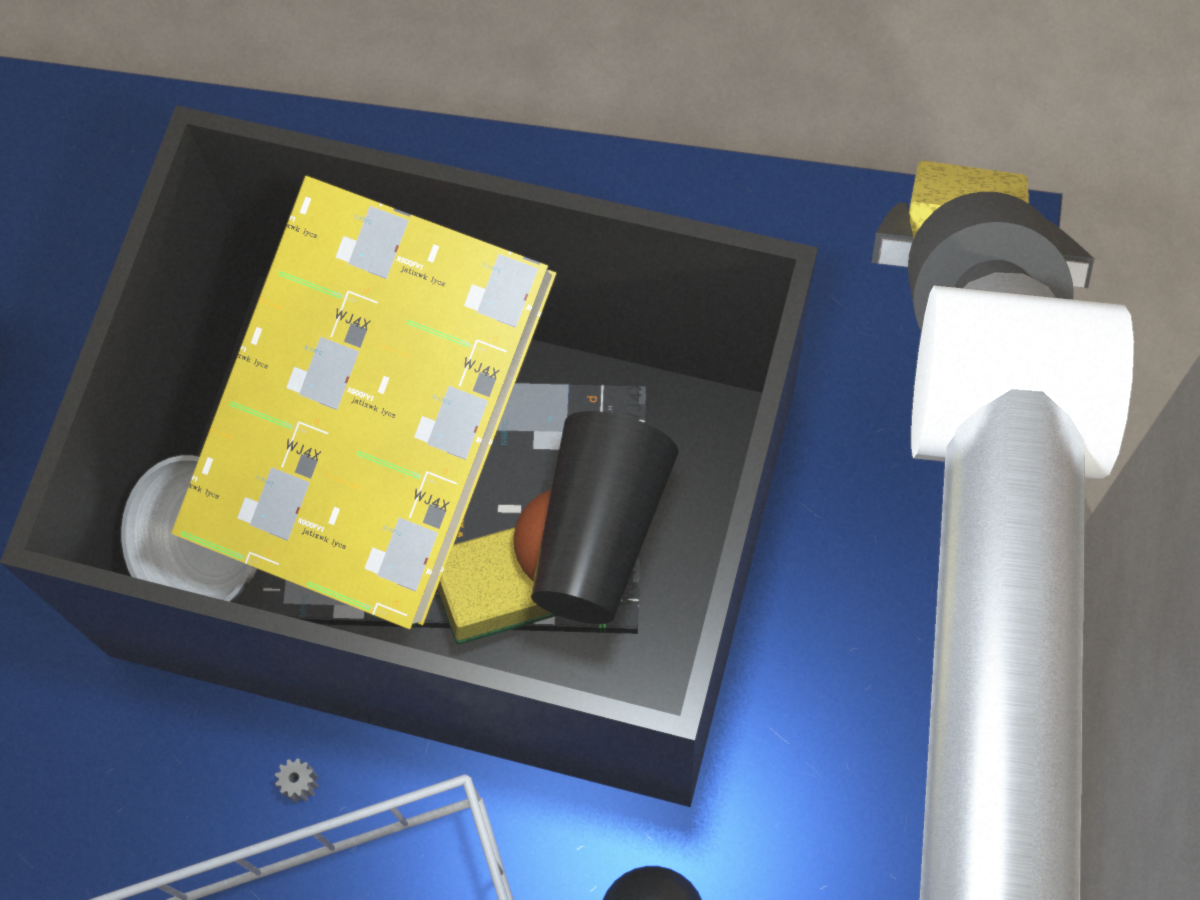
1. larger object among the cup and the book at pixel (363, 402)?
book
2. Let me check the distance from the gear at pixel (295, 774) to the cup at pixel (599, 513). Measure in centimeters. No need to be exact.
29
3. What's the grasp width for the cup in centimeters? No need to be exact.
6
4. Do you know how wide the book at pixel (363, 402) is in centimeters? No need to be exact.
15
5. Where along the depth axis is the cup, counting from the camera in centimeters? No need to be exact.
110
